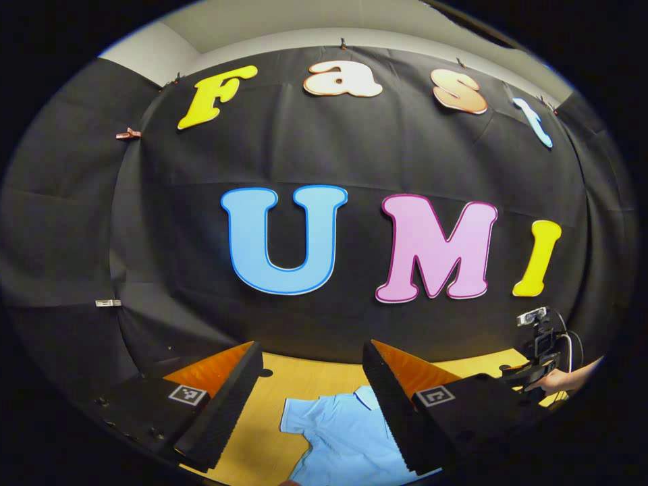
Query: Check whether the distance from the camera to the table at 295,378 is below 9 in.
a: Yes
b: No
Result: b: No
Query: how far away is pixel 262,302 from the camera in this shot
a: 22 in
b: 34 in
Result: a: 22 in
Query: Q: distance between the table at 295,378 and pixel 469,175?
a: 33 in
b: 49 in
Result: a: 33 in
